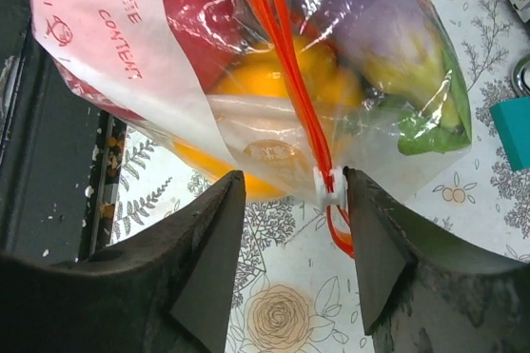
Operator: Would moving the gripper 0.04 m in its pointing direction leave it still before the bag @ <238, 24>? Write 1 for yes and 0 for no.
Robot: 0
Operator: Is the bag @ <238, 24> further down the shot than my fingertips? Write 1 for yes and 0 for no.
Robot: 0.
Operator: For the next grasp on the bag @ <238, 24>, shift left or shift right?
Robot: Left.
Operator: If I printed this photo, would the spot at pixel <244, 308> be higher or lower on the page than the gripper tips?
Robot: Lower.
